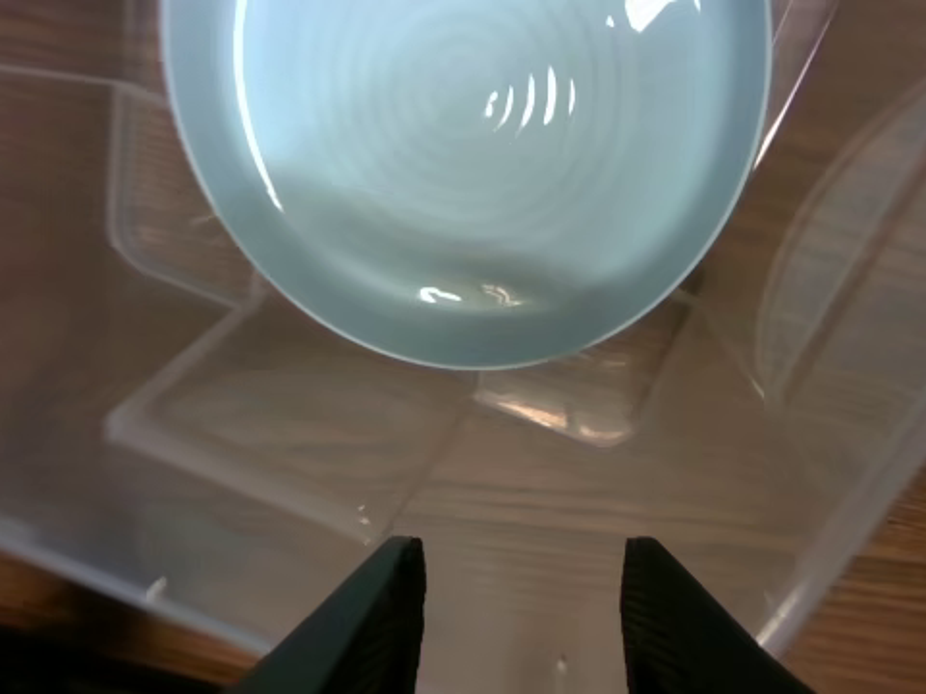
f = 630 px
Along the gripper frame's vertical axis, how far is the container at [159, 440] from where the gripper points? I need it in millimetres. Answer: The TCP, moving up or down in the end effector's frame to center on the container at [159, 440], needs to go 111 mm down.
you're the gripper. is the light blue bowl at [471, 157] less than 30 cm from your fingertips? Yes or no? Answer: Yes.
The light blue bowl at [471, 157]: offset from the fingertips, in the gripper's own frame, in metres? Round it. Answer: It's 0.02 m to the left, 0.04 m up and 0.17 m forward in the gripper's frame.
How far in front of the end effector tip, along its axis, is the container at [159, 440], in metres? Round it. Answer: 0.20 m in the pointing direction.
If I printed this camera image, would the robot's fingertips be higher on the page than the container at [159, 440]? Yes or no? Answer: No.
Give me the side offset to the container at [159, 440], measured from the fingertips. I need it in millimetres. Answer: From here, 187 mm to the left.
